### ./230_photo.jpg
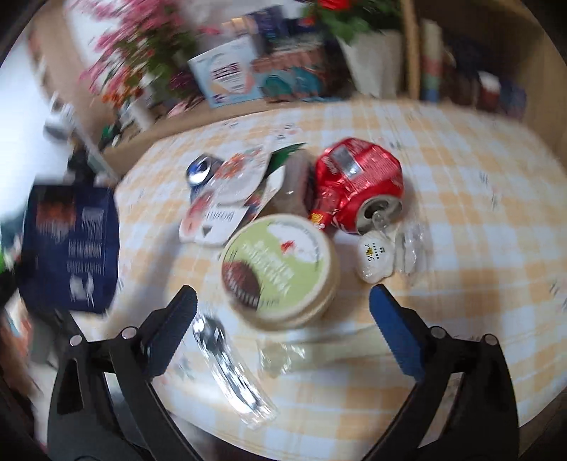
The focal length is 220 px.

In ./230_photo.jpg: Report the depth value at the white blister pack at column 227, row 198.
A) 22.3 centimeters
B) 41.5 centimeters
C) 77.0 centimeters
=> A
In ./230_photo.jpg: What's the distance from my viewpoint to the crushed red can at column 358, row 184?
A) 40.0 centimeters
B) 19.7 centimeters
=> B
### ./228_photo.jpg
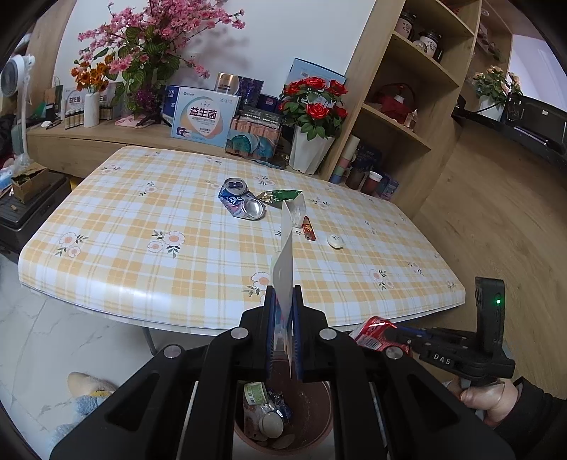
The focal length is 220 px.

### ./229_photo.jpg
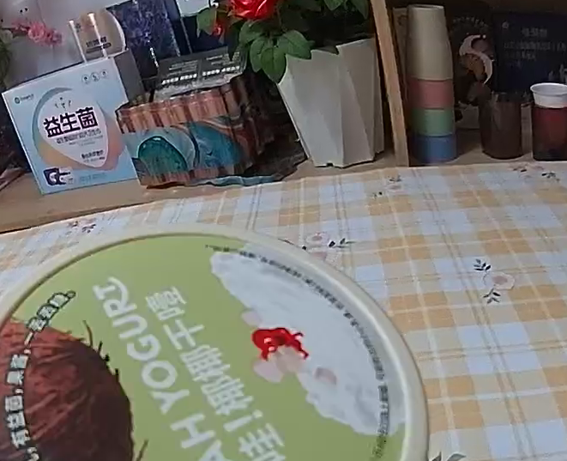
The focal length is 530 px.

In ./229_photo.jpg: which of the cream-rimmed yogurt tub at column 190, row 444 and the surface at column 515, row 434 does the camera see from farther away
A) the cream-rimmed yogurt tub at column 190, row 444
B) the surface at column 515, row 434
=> B
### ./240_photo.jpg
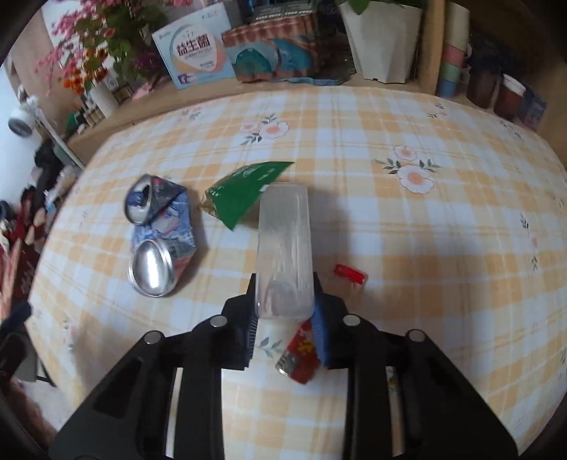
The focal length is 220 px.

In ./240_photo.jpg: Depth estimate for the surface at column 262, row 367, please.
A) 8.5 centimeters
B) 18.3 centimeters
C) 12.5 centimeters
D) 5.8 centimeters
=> C
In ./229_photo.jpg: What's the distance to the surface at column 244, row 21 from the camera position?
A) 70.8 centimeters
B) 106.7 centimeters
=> A
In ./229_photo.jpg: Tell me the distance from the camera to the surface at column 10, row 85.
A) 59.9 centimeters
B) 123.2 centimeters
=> B
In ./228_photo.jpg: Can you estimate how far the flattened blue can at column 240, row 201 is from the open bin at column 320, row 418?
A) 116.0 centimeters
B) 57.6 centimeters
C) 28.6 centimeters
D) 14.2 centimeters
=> B
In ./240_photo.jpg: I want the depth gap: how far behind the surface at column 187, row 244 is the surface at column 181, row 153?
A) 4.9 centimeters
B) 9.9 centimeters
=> B
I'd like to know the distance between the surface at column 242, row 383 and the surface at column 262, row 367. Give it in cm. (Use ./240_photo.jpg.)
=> 2.0 centimeters
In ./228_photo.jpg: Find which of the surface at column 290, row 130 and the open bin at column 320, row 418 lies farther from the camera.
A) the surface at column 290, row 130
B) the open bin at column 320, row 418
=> A
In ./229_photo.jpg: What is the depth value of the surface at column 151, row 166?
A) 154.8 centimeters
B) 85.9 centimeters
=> B
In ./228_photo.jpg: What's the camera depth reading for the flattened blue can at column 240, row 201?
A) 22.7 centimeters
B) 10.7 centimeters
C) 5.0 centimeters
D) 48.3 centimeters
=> D
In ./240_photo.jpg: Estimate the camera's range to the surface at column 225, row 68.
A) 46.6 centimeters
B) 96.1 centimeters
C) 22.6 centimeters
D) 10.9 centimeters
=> A
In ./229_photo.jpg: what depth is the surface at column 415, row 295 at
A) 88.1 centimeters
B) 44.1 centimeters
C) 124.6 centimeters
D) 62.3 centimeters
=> B
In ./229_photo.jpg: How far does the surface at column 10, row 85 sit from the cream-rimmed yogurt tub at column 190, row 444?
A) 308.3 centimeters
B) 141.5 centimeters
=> B
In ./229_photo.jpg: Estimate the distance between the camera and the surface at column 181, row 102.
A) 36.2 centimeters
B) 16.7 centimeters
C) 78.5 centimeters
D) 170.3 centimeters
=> C
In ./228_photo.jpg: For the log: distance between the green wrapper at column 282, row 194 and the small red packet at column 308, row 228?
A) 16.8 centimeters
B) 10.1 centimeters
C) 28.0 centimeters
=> B
